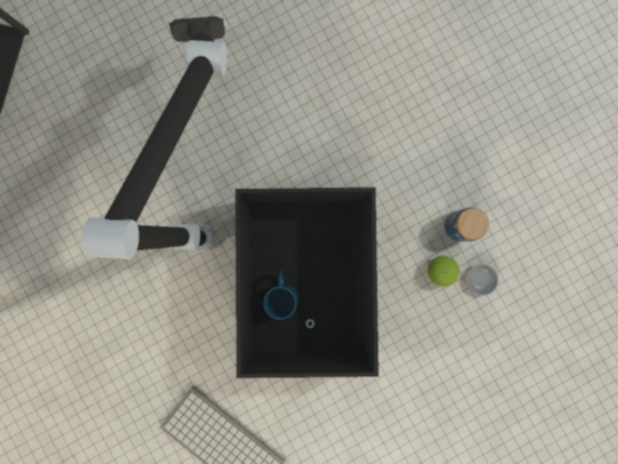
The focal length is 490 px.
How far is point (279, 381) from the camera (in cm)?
125.1
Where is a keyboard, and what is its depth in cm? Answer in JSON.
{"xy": [214, 433], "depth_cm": 123.1}
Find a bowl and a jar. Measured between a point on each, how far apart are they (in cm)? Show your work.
Bowl: pixel (482, 279), depth ~ 125.0 cm
Jar: pixel (466, 224), depth ~ 114.7 cm
Offset across the image ~ 15.6 cm
Depth offset = 125.0 - 114.7 = 10.3 cm
Distance = sqrt(offset across the image**2 + depth offset**2) = sqrt(15.6**2 + 10.3**2) = 18.7 cm
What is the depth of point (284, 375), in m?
1.033
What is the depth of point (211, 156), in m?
1.270
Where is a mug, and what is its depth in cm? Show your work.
Position in the image: (280, 300)
Opposite edges: (269, 290), (296, 304)
Span in pixels = sqrt((296 - 269)**2 + (304 - 290)**2) = 30 px
Physical span ~ 7.6 cm
Distance from the camera = focal length * physical span / span in pixels = 490 * 7.6 / 30 = 124.1 cm
